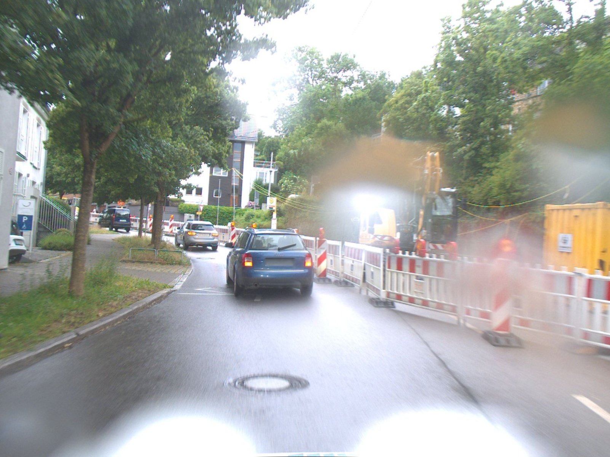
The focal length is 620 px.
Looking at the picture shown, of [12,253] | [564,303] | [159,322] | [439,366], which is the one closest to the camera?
[159,322]

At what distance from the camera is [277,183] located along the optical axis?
258 ft

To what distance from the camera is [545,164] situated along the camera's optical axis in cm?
2110

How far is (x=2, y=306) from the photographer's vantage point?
8.97m

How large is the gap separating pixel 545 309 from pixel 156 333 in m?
8.57

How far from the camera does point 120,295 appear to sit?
455 inches

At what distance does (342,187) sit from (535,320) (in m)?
30.1

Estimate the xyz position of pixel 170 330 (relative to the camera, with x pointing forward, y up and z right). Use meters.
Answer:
(9.06, -1.44, -1.98)

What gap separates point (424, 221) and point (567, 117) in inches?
226

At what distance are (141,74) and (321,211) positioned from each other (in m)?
35.7

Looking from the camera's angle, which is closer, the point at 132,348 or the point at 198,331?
the point at 132,348

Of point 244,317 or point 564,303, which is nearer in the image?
point 244,317

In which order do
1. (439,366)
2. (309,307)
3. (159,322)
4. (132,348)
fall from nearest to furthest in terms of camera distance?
(132,348), (159,322), (439,366), (309,307)

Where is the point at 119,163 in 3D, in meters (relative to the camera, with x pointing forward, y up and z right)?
(13.21, 1.34, -3.99)

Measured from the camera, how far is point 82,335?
8244 mm

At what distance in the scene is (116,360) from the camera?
6940 millimetres

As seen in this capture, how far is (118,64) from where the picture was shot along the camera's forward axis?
28.4 ft

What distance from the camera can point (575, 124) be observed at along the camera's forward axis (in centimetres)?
1924

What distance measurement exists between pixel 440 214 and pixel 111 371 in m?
14.3

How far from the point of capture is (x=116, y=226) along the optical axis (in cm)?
4940

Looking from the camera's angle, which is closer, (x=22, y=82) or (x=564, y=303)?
(x=22, y=82)

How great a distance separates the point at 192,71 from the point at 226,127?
11288mm

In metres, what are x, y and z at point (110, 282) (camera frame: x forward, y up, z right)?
(12.15, -1.01, -3.83)
